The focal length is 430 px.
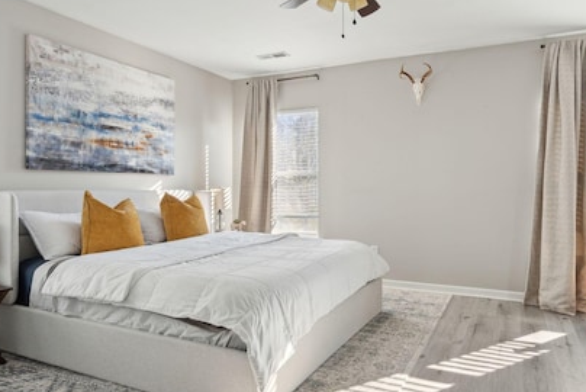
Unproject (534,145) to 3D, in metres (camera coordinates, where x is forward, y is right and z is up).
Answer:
(4.45, 2.54, 0.52)

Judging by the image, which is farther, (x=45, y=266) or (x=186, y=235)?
(x=186, y=235)

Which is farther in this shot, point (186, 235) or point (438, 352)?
point (186, 235)

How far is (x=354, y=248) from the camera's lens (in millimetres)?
3547

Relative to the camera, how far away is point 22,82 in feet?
11.8

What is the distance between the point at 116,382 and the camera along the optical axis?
8.55 feet

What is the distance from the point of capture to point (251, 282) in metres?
2.32

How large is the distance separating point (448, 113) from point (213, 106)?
9.86 feet

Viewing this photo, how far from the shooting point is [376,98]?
17.2 feet

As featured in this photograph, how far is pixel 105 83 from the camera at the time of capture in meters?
4.24

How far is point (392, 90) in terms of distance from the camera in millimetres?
5138

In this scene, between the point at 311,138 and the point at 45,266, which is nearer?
the point at 45,266

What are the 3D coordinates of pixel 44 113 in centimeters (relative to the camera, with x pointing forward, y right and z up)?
(373, -212, 70)

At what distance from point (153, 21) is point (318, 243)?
2.54m

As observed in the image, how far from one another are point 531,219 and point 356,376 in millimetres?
2890

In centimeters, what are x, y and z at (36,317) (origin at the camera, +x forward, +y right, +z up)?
(292, -172, -82)

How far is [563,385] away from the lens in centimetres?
254

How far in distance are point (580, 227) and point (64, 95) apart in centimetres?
501

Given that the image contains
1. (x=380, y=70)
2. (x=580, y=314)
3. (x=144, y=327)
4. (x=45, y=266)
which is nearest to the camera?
(x=144, y=327)

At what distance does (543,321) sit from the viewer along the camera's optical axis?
3806 mm

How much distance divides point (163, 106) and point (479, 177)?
3.64 metres

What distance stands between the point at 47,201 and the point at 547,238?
4.62m

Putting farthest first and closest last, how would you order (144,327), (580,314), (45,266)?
(580,314), (45,266), (144,327)
